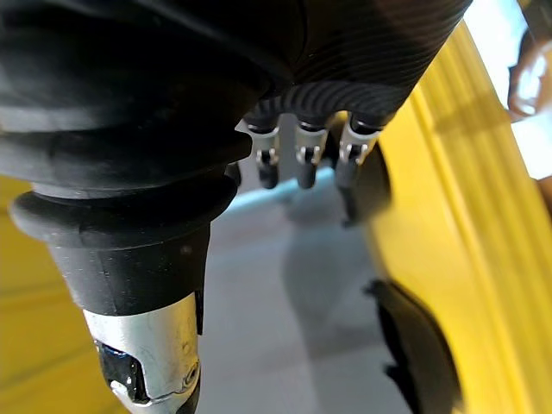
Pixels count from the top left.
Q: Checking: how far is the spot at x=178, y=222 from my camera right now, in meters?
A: 0.063 m.
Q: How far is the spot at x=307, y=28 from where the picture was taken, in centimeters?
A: 6.6 cm.
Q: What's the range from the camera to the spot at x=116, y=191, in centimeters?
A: 5.7 cm.
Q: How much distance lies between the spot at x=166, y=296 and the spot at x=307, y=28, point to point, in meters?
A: 0.083 m.
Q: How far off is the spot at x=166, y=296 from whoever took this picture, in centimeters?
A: 7.8 cm.
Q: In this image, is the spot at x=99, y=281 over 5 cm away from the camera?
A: Yes.
